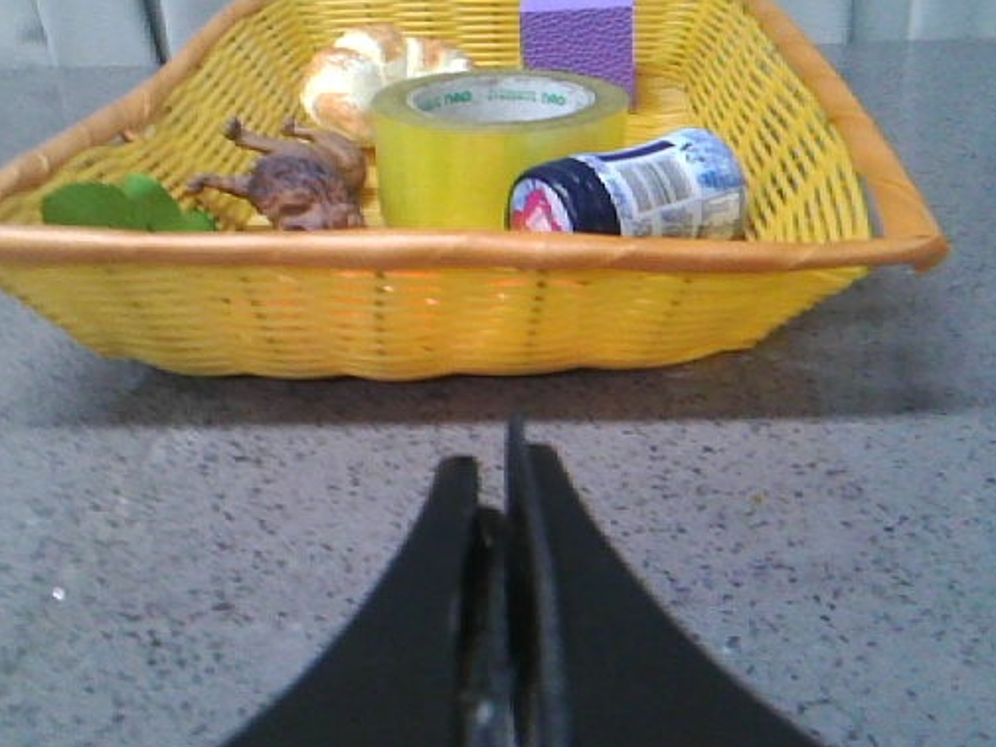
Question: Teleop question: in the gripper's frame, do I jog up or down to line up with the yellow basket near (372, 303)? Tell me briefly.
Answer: It's down.

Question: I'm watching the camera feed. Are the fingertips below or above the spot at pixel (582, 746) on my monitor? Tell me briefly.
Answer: The fingertips appear above the spot at pixel (582, 746) in the picture.

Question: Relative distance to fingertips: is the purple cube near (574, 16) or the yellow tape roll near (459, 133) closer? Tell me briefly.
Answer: Go with the yellow tape roll.

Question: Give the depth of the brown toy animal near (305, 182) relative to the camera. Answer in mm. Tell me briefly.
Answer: Roughly 391 millimetres.

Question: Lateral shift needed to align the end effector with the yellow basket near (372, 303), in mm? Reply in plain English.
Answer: Roughly 35 millimetres to the left for the yellow basket near (372, 303).

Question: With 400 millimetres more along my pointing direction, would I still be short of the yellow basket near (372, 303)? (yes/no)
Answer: No

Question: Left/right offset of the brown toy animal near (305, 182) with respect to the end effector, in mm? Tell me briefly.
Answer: From here, 76 millimetres to the left.

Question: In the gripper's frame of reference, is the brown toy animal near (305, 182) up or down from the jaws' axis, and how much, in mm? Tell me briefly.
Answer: Go 37 millimetres down.

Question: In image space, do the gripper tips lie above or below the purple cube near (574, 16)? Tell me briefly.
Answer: The gripper tips appear below the purple cube near (574, 16) in the frame.

